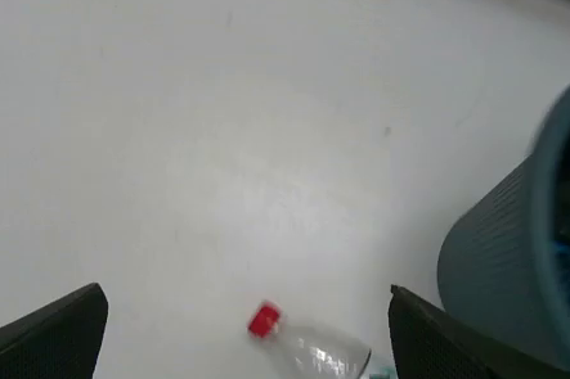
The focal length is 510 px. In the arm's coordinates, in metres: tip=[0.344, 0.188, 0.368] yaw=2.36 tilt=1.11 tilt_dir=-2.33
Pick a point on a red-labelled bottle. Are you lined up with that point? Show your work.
Red-labelled bottle: pixel (333, 370)
Going straight down, the gripper lands at: (276, 331)
Gap right in the picture ≈ 0.049 m
Gap up in the picture ≈ -0.033 m
Picture right, in the arm's axes = (cos(yaw), sin(yaw)) = (cos(2.36), sin(2.36)) = (-0.710, 0.704)
Picture up, in the arm's axes = (-sin(yaw), cos(yaw)) = (-0.704, -0.710)
Move = gap right × picture right + gap up × picture up = 0.049 × (-0.710, 0.704) + (-0.033) × (-0.704, -0.710) = (-0.012, 0.058) m
New position = tip + move = (0.344, 0.188) + (-0.012, 0.058) = (0.332, 0.246) m
Distance to move = √((-0.012)² + 0.058²) = 0.059 m
Lined up (within 0.02 m)? 0.059 ≥ 0.02, so no
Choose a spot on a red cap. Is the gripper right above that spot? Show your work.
Red cap: pixel (268, 316)
Going straight down, the gripper lands at: (276, 331)
Gap right in the picture ≈ -0.008 m
Gap up in the picture ≈ 0.013 m
Picture right, in the arm's axes = (cos(yaw), sin(yaw)) = (cos(2.36), sin(2.36)) = (-0.710, 0.704)
Picture up, in the arm's axes = (-sin(yaw), cos(yaw)) = (-0.704, -0.710)
Move = gap right × picture right + gap up × picture up = -0.008 × (-0.710, 0.704) + 0.013 × (-0.704, -0.710) = (-0.003, -0.015) m
New position = tip + move = (0.344, 0.188) + (-0.003, -0.015) = (0.341, 0.173) m
Distance to move = √((-0.003)² + (-0.015)²) = 0.015 m
Lined up (within 0.02 m)? 0.015 < 0.02, so yes
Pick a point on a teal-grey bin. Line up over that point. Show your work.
Teal-grey bin: pixel (499, 284)
Going straight down, the gripper lands at: (276, 331)
Gap right in the picture ≈ 0.144 m
Gap up in the picture ≈ 0.025 m
Picture right, in the arm's axes = (cos(yaw), sin(yaw)) = (cos(2.36), sin(2.36)) = (-0.710, 0.704)
Picture up, in the arm's axes = (-sin(yaw), cos(yaw)) = (-0.704, -0.710)
Move = gap right × picture right + gap up × picture up = 0.144 × (-0.710, 0.704) + 0.025 × (-0.704, -0.710) = (-0.120, 0.084) m
New position = tip + move = (0.344, 0.188) + (-0.120, 0.084) = (0.224, 0.272) m
Distance to move = √((-0.120)² + 0.084²) = 0.146 m
Lined up before the move (within 0.02 m)? 0.146 ≥ 0.02, so no
